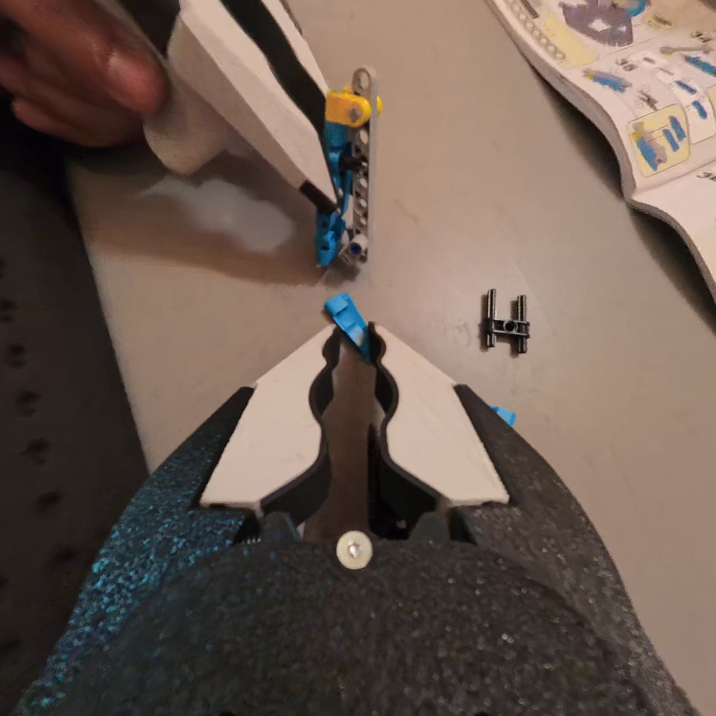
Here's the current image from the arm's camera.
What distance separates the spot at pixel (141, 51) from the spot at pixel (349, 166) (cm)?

~7.4cm

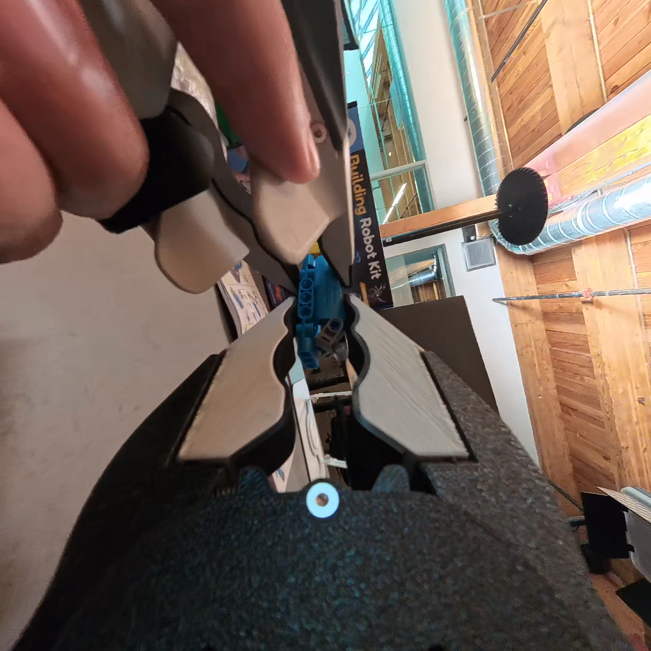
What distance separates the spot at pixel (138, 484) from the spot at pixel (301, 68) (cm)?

~11.2cm

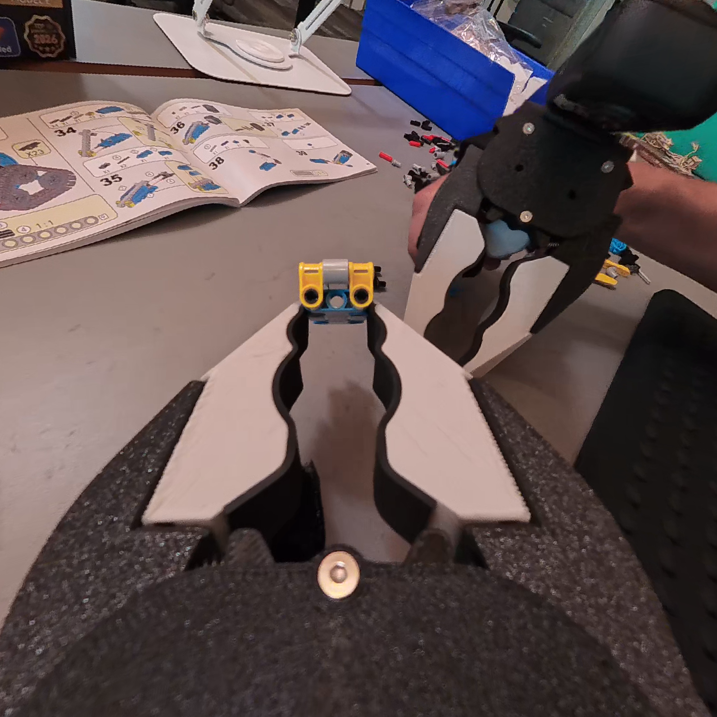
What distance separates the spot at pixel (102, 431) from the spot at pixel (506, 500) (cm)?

~16.3cm

